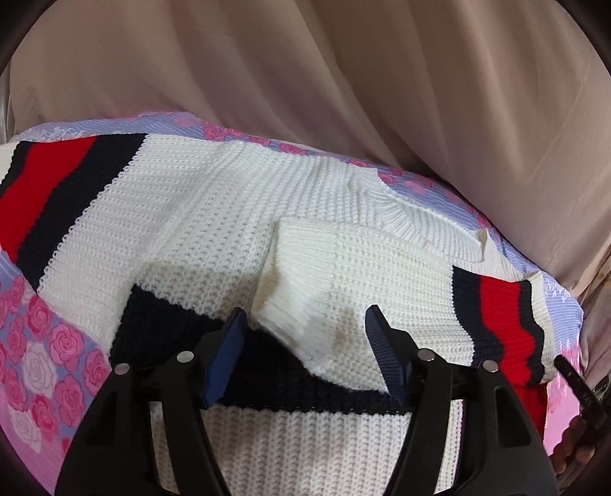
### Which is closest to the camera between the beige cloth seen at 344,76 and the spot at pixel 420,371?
the spot at pixel 420,371

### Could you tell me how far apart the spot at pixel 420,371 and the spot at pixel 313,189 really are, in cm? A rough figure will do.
14 cm

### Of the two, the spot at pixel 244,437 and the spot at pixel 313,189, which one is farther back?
the spot at pixel 313,189

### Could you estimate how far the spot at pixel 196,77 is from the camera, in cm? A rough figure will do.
21 cm

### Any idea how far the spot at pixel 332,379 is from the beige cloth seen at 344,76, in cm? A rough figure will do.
27 cm

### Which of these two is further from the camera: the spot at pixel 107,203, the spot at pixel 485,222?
the spot at pixel 485,222

